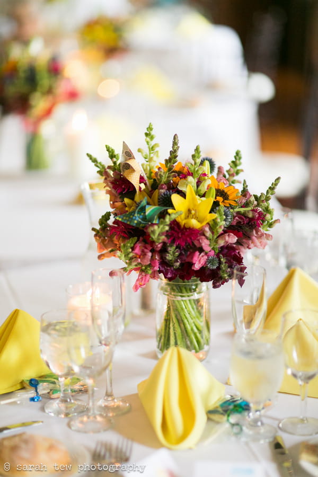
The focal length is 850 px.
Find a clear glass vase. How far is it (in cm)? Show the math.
Pixel: (183, 316)
Endpoints: (180, 280), (185, 348)
Size in pixels = √((185 - 180)² + (348 - 280)²) = 68 px
Real size ≈ 11.1 cm
Distance = focal length × real size / size in pixels = 850 × 11.1 / 68 = 138.8 cm
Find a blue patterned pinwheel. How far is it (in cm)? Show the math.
Pixel: (141, 214)
Endpoints: (116, 219), (167, 208)
Size in pixels = √((167 - 116)² + (219 - 208)²) = 52 px
Real size ≈ 8.0 cm
Distance = focal length × real size / size in pixels = 850 × 8.0 / 52 = 130.8 cm
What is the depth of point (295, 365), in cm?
121.2
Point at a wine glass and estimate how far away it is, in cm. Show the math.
Pixel: (117, 307)
Endpoints: (106, 268), (113, 415)
Size in pixels = √((113 - 106)² + (415 - 268)²) = 147 px
Real size ≈ 22.1 cm
Distance = focal length × real size / size in pixels = 850 × 22.1 / 147 = 127.8 cm
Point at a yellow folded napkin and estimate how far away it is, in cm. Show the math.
Pixel: (179, 397)
Endpoints: (177, 448), (181, 347)
Size in pixels = √((181 - 177)² + (448 - 347)²) = 101 px
Real size ≈ 14.6 cm
Distance = focal length × real size / size in pixels = 850 × 14.6 / 101 = 122.9 cm
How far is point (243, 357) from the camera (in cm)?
117.3
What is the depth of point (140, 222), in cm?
129.8
